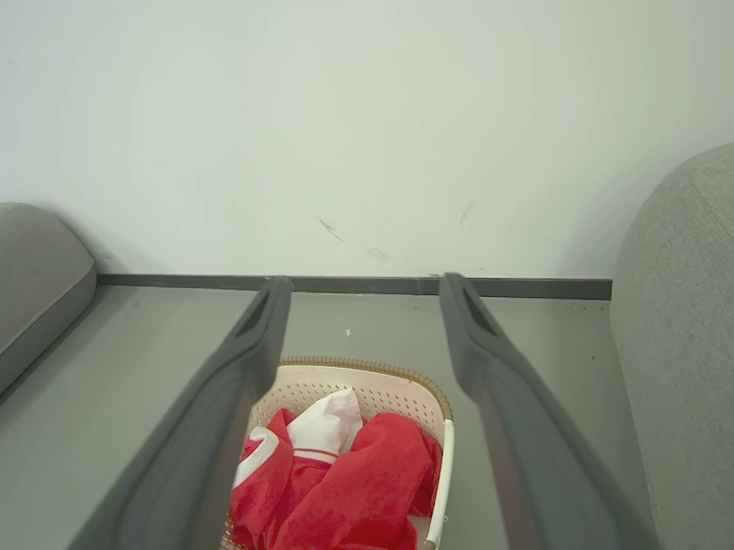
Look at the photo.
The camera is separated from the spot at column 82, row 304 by 95 centimetres.
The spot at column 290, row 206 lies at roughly 72 centimetres from the camera.
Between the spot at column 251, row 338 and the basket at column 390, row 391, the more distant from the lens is the basket at column 390, row 391.
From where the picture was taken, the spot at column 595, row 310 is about 66 centimetres away.
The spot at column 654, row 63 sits 42 centimetres from the camera.
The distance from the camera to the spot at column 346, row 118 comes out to 57 centimetres.
